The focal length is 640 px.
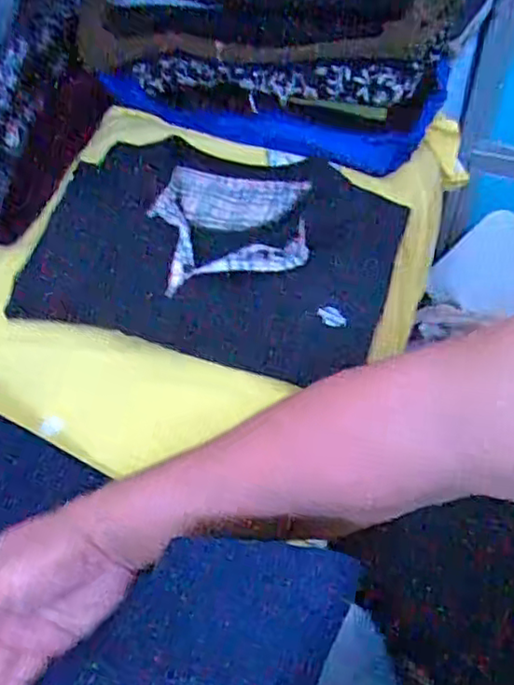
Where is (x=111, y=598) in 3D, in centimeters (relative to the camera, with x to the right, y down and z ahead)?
(-9.2, 16.1, 40.3)

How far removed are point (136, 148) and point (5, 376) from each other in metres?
0.295

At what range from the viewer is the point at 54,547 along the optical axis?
15.17 inches

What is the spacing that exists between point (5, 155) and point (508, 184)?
755 mm

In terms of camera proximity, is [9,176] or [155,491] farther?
[9,176]

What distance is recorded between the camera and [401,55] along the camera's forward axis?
26.68 inches

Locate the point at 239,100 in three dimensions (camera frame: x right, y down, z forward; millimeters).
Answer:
(-20, -269, 711)

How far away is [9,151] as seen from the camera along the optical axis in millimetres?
623

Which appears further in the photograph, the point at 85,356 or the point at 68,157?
the point at 68,157

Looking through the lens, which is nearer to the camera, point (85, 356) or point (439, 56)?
point (85, 356)

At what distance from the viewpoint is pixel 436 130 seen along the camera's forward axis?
0.790m

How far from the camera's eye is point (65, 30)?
664 mm

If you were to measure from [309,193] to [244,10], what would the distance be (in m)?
0.185

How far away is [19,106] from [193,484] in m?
0.446

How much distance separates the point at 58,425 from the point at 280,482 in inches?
9.10

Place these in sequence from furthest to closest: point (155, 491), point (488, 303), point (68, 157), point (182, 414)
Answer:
point (488, 303)
point (68, 157)
point (182, 414)
point (155, 491)

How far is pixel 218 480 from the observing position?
390mm

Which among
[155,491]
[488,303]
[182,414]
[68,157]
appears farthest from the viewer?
[488,303]

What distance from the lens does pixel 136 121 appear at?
71.9 cm

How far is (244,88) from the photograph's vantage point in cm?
67.9

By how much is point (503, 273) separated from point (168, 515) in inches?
38.34

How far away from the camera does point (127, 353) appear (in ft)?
1.825

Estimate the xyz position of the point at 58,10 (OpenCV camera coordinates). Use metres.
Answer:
(-0.203, -0.339, 0.646)
